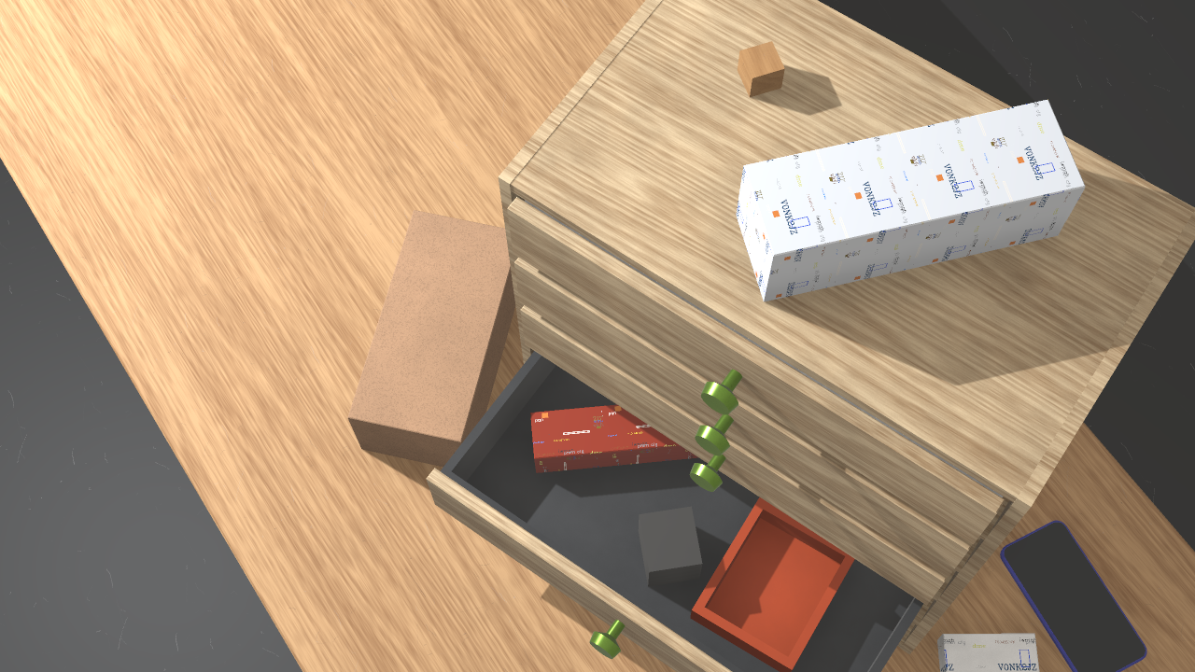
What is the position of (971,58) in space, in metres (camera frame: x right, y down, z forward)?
(0.659, -0.490, 2.683)

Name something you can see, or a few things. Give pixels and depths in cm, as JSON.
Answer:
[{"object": "tray", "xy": [772, 587], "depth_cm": 131.2}, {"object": "box", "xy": [436, 341], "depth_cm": 142.7}]

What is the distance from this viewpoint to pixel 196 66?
5.441 ft

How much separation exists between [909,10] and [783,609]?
1.69 meters

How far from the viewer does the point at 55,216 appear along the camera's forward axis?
158.4cm

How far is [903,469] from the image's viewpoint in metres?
1.03

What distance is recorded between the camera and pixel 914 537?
1120 mm

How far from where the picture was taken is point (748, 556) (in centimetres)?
132.3

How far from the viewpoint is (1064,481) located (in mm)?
1456

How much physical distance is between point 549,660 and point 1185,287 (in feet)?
5.06

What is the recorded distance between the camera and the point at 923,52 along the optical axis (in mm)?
2688

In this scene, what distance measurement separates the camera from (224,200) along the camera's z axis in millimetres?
1590

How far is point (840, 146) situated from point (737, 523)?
1.431 ft

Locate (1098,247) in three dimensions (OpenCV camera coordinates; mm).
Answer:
(350, -62, 1063)

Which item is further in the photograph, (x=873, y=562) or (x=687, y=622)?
(x=687, y=622)

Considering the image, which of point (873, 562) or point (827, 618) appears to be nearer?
point (873, 562)

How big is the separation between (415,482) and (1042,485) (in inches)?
26.07
